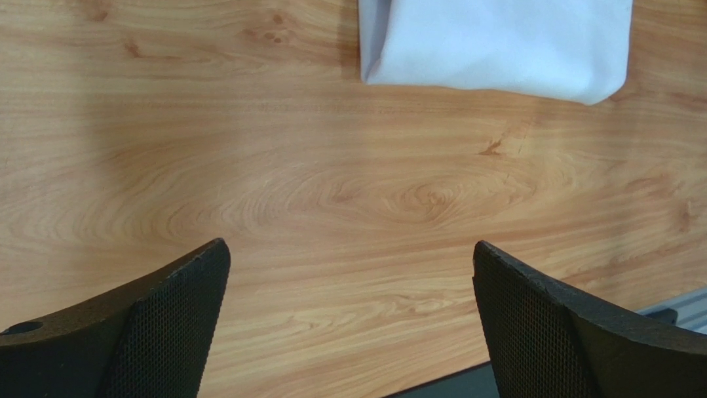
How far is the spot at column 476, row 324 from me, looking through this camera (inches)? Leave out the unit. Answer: 15.1
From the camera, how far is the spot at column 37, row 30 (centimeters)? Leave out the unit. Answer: 19.1
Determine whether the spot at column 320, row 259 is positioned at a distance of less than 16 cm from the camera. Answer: nope
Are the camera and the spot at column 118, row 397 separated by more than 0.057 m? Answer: yep
